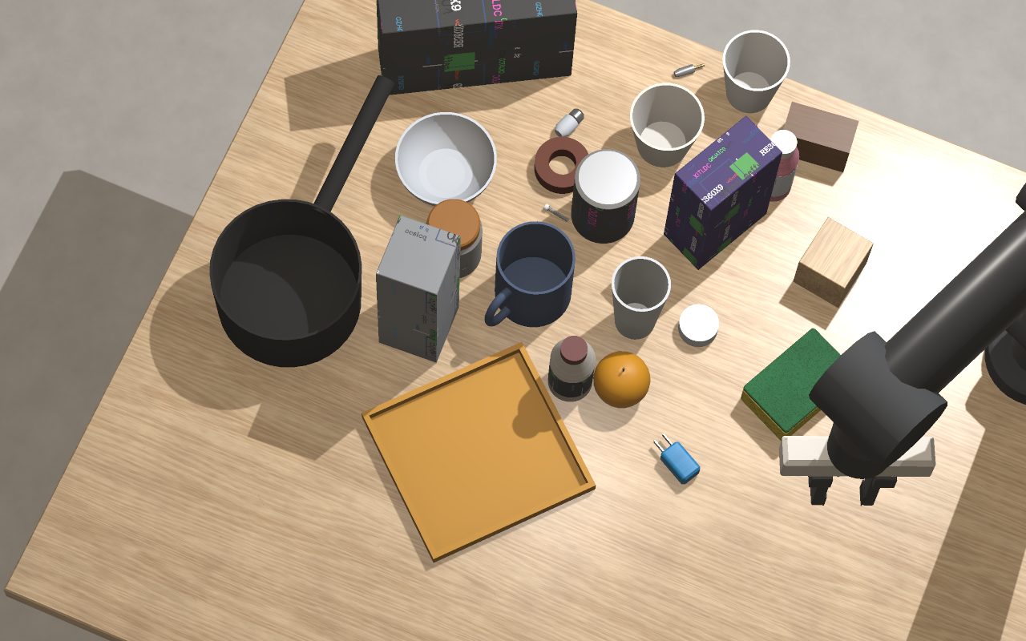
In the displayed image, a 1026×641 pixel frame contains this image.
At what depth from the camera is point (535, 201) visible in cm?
355.9

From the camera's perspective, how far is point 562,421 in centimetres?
344.7

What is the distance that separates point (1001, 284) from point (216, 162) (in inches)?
65.37

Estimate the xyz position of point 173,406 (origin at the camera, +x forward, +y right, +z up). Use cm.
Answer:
(345.8, -38.3, -9.7)

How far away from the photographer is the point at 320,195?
345.2 cm

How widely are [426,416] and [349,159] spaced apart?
0.30 m

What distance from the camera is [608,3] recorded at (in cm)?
440.8

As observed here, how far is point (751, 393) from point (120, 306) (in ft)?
3.71

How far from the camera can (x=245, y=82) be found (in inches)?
171.23

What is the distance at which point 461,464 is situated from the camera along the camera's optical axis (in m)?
3.44

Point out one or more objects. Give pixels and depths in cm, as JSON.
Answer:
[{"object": "bottle", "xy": [571, 368], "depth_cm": 339.3}, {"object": "cap", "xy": [698, 325], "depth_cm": 348.9}]

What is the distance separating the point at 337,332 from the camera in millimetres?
3432

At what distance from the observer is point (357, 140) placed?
346.1 centimetres

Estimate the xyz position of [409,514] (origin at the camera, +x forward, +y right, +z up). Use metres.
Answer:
(3.417, -0.115, -0.217)

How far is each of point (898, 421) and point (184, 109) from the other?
1694mm
